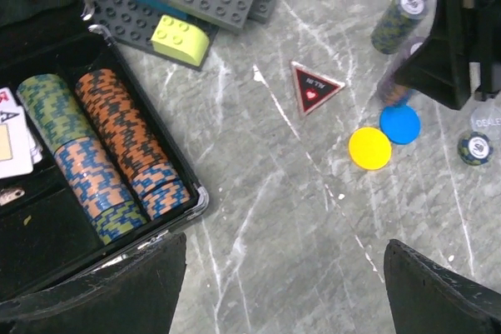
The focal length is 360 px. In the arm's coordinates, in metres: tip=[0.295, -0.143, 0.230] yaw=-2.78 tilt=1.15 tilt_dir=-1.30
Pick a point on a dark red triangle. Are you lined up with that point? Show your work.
Dark red triangle: at (315, 87)
Spot straight below the gripper: (250, 274)
Offset right in the image: about 0.064 m
Offset up in the image: about 0.209 m
Image right, in the arm's axes = (cos(yaw), sin(yaw)) = (cos(-2.78), sin(-2.78)) = (-0.935, -0.354)
Image up, in the arm's axes = (-sin(yaw), cos(yaw)) = (0.354, -0.935)
Move = offset right * image right + offset up * image up = 0.064 * (-0.935, -0.354) + 0.209 * (0.354, -0.935) = (0.014, -0.218) m
Goal = tip + move = (0.295, -0.143) + (0.014, -0.218) = (0.309, -0.361) m
Distance to move = sqrt(0.014^2 + (-0.218)^2) = 0.218 m
Lined up (within 0.02 m)? 0.218 >= 0.02, so no
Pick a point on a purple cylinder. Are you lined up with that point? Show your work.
Purple cylinder: at (396, 97)
Spot straight below the gripper: (250, 274)
Offset right in the image: about 0.149 m
Offset up in the image: about 0.190 m
Image right, in the arm's axes = (cos(yaw), sin(yaw)) = (cos(-2.78), sin(-2.78)) = (-0.935, -0.354)
Image up, in the arm's axes = (-sin(yaw), cos(yaw)) = (0.354, -0.935)
Move = offset right * image right + offset up * image up = 0.149 * (-0.935, -0.354) + 0.190 * (0.354, -0.935) = (-0.072, -0.230) m
Goal = tip + move = (0.295, -0.143) + (-0.072, -0.230) = (0.223, -0.373) m
Distance to move = sqrt((-0.072)^2 + (-0.230)^2) = 0.241 m
Lined up (within 0.02 m)? 0.241 >= 0.02, so no
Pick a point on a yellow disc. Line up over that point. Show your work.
Yellow disc: at (369, 143)
Spot straight below the gripper: (250, 274)
Offset right in the image: about 0.126 m
Offset up in the image: about 0.146 m
Image right, in the arm's axes = (cos(yaw), sin(yaw)) = (cos(-2.78), sin(-2.78)) = (-0.935, -0.354)
Image up, in the arm's axes = (-sin(yaw), cos(yaw)) = (0.354, -0.935)
Move = offset right * image right + offset up * image up = 0.126 * (-0.935, -0.354) + 0.146 * (0.354, -0.935) = (-0.066, -0.181) m
Goal = tip + move = (0.295, -0.143) + (-0.066, -0.181) = (0.229, -0.324) m
Distance to move = sqrt((-0.066)^2 + (-0.181)^2) = 0.193 m
Already lined up (within 0.02 m)? 0.193 >= 0.02, so no
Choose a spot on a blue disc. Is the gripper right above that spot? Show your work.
Blue disc: at (401, 124)
Spot straight below the gripper: (250, 274)
Offset right in the image: about 0.166 m
Offset up in the image: about 0.173 m
Image right, in the arm's axes = (cos(yaw), sin(yaw)) = (cos(-2.78), sin(-2.78)) = (-0.935, -0.354)
Image up, in the arm's axes = (-sin(yaw), cos(yaw)) = (0.354, -0.935)
Move = offset right * image right + offset up * image up = 0.166 * (-0.935, -0.354) + 0.173 * (0.354, -0.935) = (-0.094, -0.221) m
Goal = tip + move = (0.295, -0.143) + (-0.094, -0.221) = (0.201, -0.364) m
Distance to move = sqrt((-0.094)^2 + (-0.221)^2) = 0.240 m
Lined up (within 0.02 m)? 0.240 >= 0.02, so no
